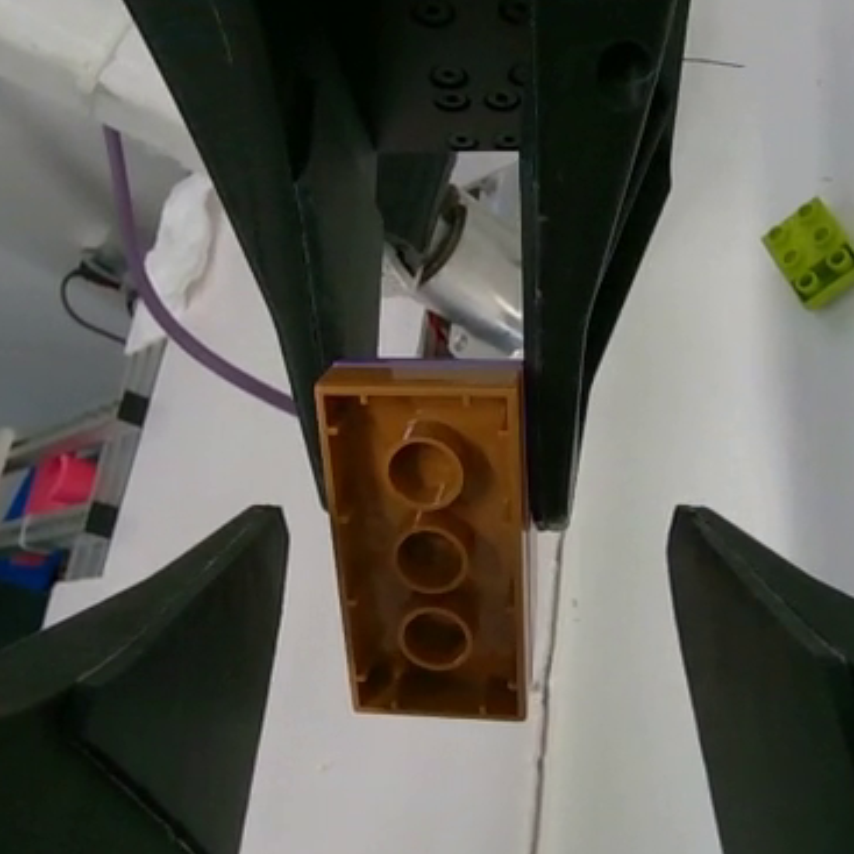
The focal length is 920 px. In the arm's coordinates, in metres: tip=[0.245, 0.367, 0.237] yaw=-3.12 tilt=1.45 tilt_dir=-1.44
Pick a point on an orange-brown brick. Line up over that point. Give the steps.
Orange-brown brick: pixel (427, 536)
Going straight down, the gripper lands at: (476, 528)
Gap right in the image ~ -0.010 m
Gap up in the image ~ 0.001 m
Image right, in the arm's axes = (cos(yaw), sin(yaw)) = (cos(-3.12), sin(-3.12)) = (-1.000, -0.022)
Image up, in the arm's axes = (-sin(yaw), cos(yaw)) = (0.022, -1.000)
Move = gap right * image right + gap up * image up = -0.010 * (-1.000, -0.022) + 0.001 * (0.022, -1.000) = (0.010, -0.001) m
Target = tip + move = (0.245, 0.367) + (0.010, -0.001) = (0.255, 0.366) m
Length of the move = sqrt(0.010**2 + (-0.001)**2) = 0.010 m
Lined up before moving (within 0.02 m)? 0.010 < 0.02, so yes
